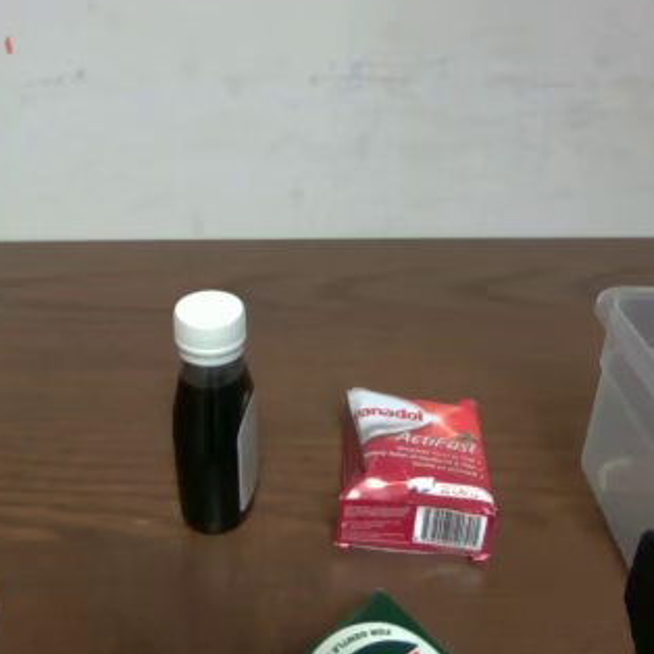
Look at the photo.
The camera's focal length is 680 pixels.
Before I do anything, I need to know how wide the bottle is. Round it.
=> 4 cm
